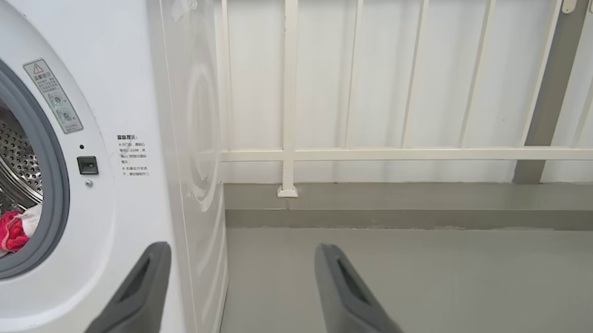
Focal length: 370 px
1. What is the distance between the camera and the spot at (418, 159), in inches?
~50.9 in
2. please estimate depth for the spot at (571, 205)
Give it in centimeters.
~125.3 cm
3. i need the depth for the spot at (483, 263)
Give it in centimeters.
~106.3 cm
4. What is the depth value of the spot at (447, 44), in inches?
~49.5 in
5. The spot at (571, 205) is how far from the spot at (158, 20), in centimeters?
~135.7 cm
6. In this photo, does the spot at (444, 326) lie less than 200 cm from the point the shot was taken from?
yes
